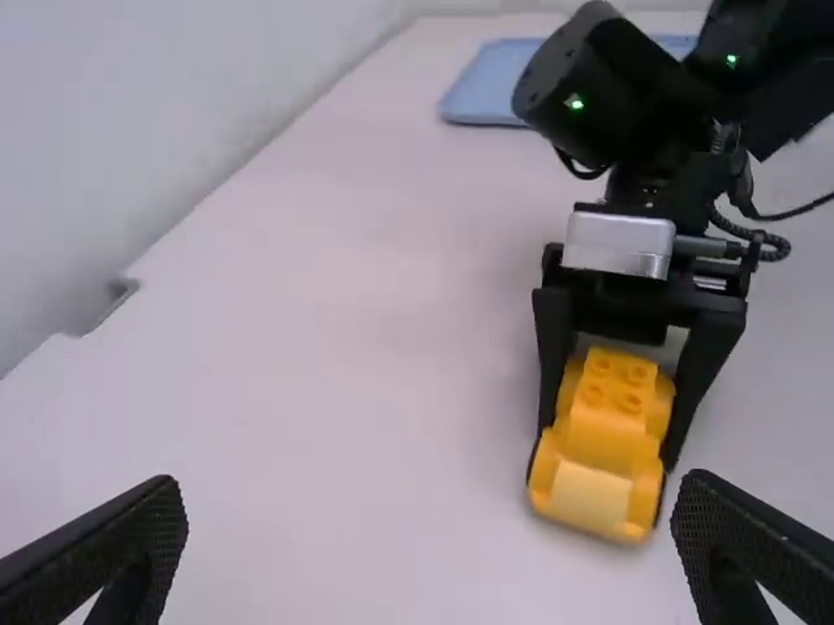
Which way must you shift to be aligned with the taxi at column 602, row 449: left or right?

right

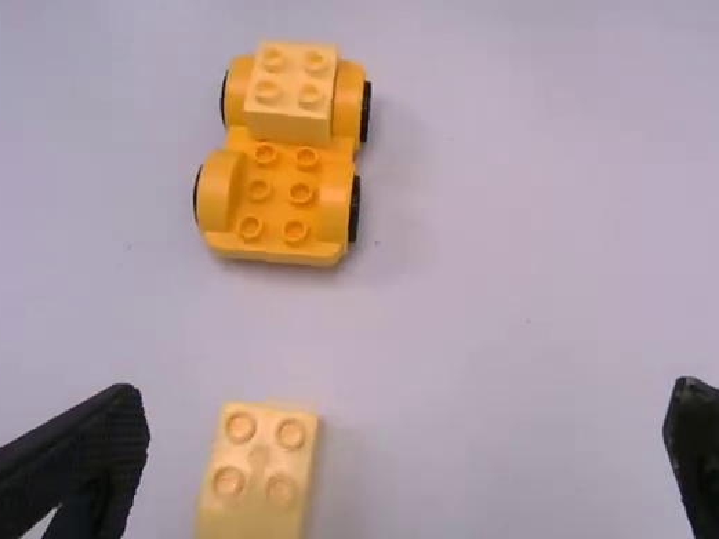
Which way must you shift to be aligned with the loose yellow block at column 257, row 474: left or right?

left

